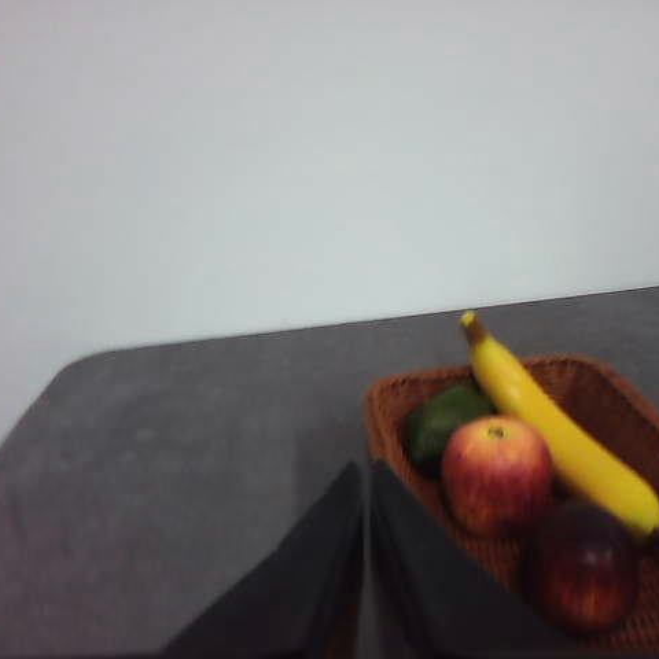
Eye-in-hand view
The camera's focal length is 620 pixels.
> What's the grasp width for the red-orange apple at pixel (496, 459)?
Around 6.7 centimetres
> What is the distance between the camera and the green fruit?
Around 44.5 centimetres
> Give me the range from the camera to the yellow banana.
Around 39.4 centimetres
